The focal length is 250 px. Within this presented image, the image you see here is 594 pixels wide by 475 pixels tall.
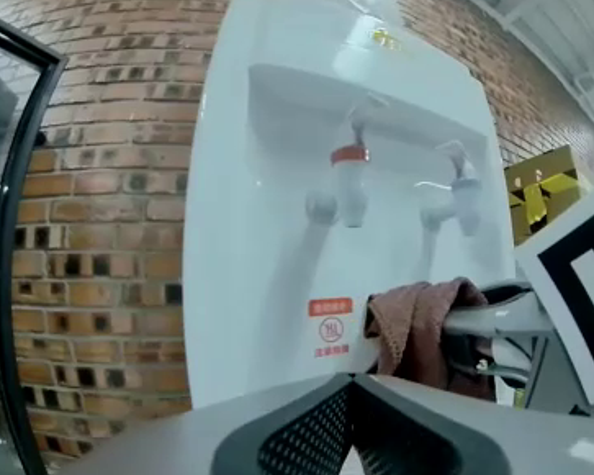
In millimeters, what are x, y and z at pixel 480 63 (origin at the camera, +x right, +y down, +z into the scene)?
(905, -948, 924)

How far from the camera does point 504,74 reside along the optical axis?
0.986 metres

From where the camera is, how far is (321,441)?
7.5 centimetres

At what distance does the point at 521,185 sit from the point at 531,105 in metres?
1.153

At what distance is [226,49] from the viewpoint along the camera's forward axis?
15.4 centimetres

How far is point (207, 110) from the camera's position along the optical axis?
0.145 metres

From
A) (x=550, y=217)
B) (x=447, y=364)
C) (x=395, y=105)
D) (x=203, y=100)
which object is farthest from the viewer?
(x=550, y=217)

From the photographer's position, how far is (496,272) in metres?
0.196

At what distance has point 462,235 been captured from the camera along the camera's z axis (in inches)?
8.50

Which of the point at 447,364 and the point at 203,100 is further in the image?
the point at 203,100

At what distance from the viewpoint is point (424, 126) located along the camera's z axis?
0.205 meters

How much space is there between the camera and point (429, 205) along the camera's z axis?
0.211 meters

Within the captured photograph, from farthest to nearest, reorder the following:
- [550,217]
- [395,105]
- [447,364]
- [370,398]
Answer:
1. [550,217]
2. [395,105]
3. [447,364]
4. [370,398]

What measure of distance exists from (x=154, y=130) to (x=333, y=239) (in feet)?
1.871

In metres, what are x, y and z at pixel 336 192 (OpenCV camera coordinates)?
(0.023, -0.027, 0.146)

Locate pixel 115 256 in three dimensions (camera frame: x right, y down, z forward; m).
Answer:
(-0.389, 0.035, 0.485)

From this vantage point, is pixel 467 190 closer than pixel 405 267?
Yes

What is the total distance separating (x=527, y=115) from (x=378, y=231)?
5.405 feet

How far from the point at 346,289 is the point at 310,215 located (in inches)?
2.41

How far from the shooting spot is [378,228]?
19.4 cm

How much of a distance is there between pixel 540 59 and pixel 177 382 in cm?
319.7

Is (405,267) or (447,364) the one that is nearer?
(447,364)

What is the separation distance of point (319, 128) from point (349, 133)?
1.04 inches
